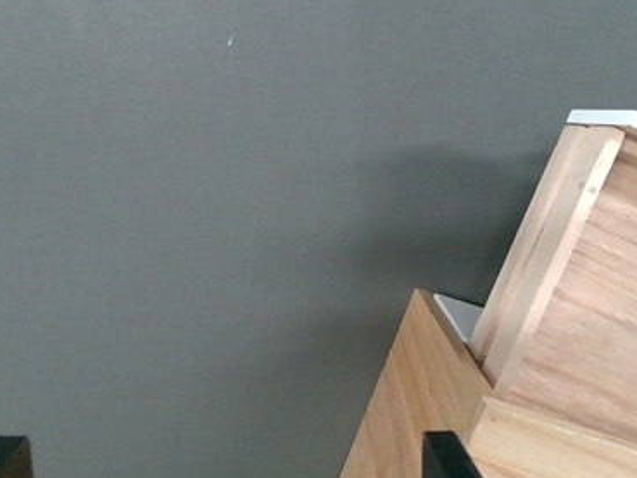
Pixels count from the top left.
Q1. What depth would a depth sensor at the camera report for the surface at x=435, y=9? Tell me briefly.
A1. The depth is 52.1 cm.

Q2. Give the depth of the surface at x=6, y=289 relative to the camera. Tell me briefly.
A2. Looks like 56.0 cm.

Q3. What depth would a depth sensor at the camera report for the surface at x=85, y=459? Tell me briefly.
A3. Close to 60.1 cm.

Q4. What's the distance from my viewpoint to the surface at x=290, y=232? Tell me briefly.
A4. Looks like 55.8 cm.

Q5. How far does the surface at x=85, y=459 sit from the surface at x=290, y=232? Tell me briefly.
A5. It comes to 28.5 cm.

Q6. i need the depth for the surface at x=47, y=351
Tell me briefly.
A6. Its depth is about 57.5 cm.

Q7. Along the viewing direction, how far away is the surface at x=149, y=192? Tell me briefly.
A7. It's 54.5 cm away.

